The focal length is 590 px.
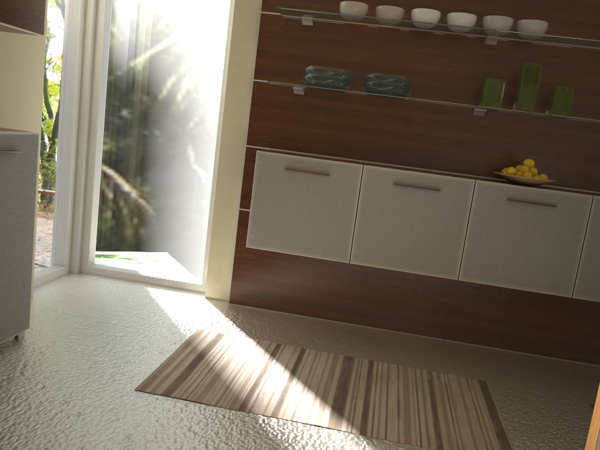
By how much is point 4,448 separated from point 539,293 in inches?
117

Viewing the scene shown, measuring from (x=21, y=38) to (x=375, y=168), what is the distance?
6.55 ft

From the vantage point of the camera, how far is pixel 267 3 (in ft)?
11.9

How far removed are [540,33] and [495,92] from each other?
0.38m

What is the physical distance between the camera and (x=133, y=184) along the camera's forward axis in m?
4.07

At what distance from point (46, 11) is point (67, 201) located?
126 cm

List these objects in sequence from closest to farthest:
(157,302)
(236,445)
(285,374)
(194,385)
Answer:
(236,445)
(194,385)
(285,374)
(157,302)

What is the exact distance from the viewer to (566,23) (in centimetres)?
339

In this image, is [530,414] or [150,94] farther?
[150,94]

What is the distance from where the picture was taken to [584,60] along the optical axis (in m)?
3.40

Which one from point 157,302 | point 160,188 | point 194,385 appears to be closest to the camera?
point 194,385

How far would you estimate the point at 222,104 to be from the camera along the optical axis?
3886 millimetres

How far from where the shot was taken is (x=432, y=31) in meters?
3.46

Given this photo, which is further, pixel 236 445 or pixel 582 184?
pixel 582 184

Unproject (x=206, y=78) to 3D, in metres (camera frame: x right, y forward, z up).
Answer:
(-0.61, 3.90, 0.95)

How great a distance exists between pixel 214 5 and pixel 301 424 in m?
2.68

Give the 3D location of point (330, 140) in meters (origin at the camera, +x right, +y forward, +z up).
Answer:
(0.19, 3.68, 0.52)

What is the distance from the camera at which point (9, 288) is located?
2.74 metres

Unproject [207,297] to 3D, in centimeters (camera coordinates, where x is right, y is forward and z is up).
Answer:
(-62, 398, -49)

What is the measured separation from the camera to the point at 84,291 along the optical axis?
380cm

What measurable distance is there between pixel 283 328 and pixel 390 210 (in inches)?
37.8

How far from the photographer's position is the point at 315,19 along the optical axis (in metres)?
3.56

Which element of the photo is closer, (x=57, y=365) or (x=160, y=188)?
(x=57, y=365)
